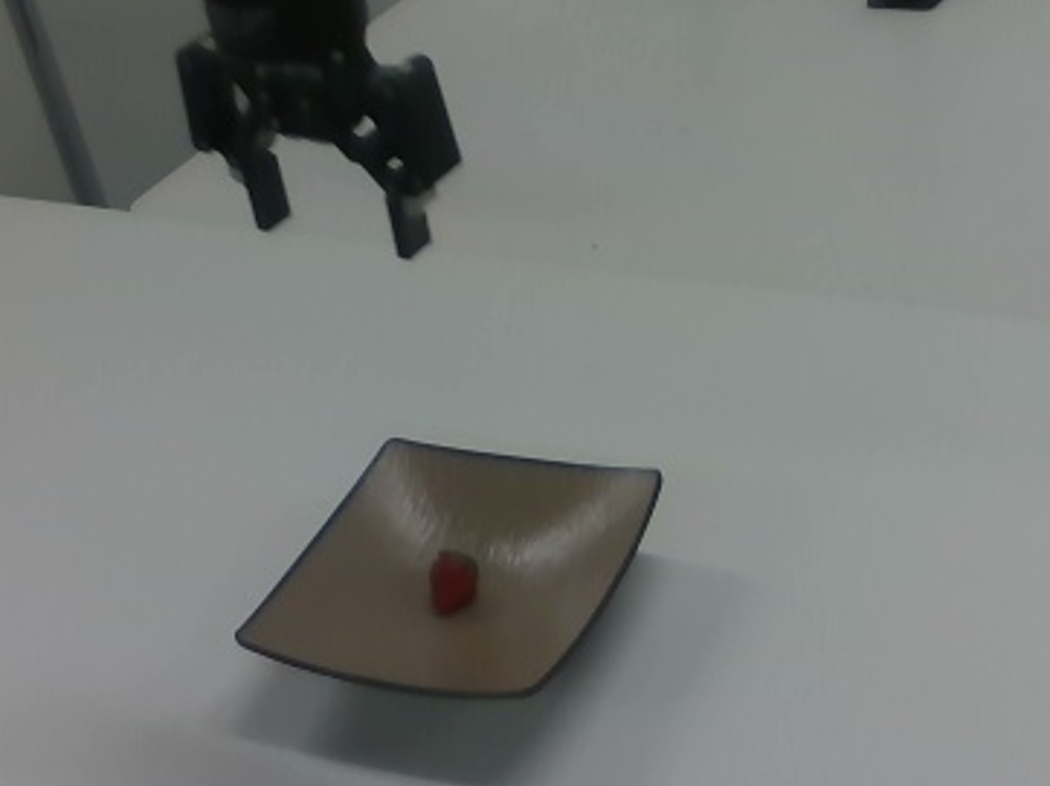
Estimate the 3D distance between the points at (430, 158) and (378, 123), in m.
0.038
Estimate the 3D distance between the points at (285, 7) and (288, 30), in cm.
1.1
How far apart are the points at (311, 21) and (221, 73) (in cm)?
9.3
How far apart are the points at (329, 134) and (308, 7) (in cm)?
6.8
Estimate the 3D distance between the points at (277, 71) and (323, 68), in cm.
3.0
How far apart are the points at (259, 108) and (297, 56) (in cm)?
5.5
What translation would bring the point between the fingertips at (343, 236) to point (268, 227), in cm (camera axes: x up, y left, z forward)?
0.6, 4.1, 1.5
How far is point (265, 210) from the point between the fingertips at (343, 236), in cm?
4.5
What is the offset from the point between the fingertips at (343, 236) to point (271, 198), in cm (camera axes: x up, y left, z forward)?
2.0, 3.9, 1.3
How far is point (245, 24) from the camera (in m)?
0.801
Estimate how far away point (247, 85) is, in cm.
86.1
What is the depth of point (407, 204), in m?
0.854
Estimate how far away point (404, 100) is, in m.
0.811
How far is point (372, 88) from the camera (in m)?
0.826
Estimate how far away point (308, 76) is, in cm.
83.5
